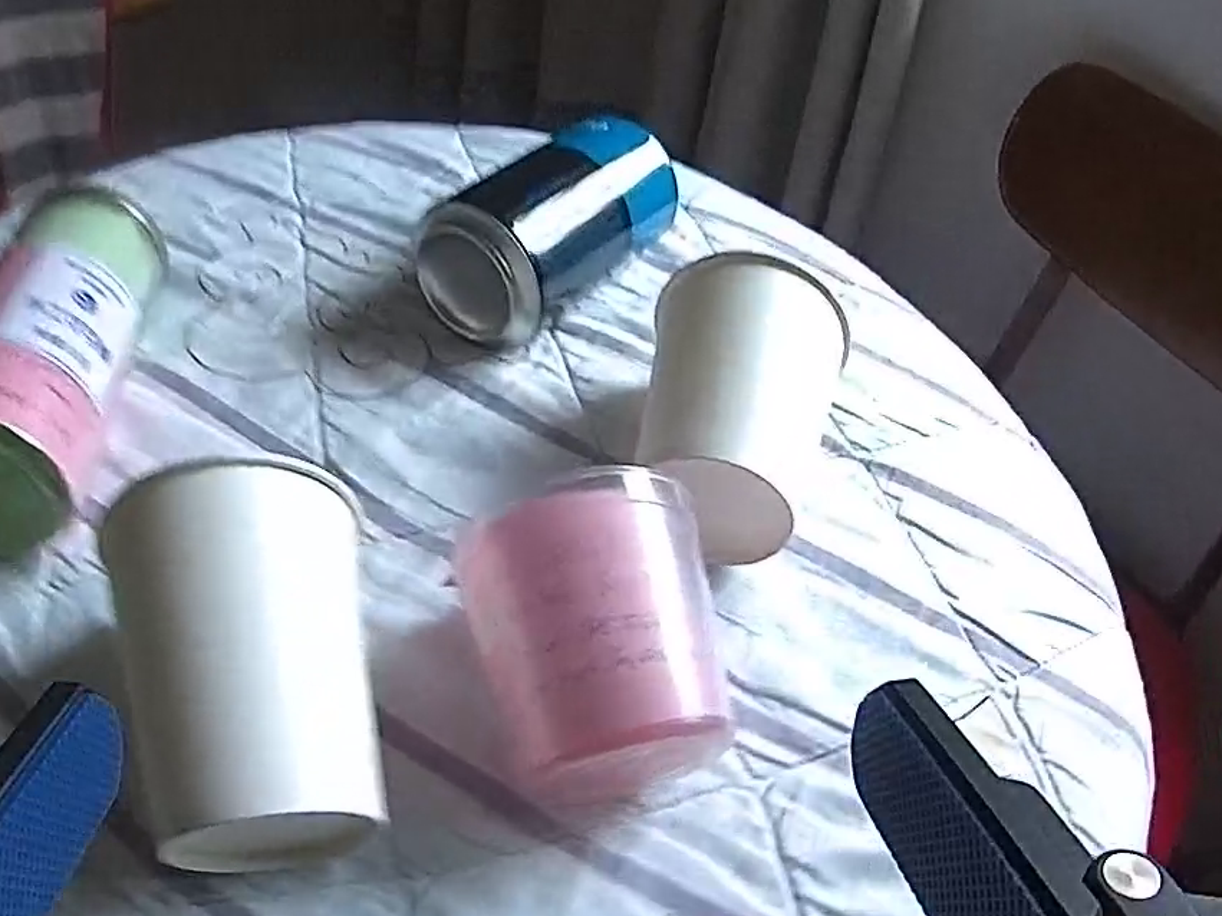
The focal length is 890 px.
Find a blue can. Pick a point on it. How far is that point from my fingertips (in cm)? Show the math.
Where the fingertips would meet: pixel (477, 663), depth ≈ 13.1 cm
Blue can: pixel (552, 221), depth ≈ 32.1 cm
Forward = object depth - fingertip depth = 32.1 - 13.1 = 19.0 cm
Right of the fingertips ≈ 2.7 cm
Down from the fingertips ≈ -11.3 cm
Distance = sqrt(forward^2 + right^2 + down^2) = sqrt(19.0^2 + 2.7^2 + (-11.3)^2) = 22.3 cm
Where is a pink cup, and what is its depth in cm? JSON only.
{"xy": [595, 616], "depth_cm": 19.7}
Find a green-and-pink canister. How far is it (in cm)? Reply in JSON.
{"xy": [28, 379], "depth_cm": 23.6}
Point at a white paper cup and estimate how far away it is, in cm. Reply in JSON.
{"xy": [250, 666], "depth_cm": 18.1}
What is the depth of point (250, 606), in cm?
18.9
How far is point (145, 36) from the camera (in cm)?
115.7
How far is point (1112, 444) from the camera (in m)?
0.692
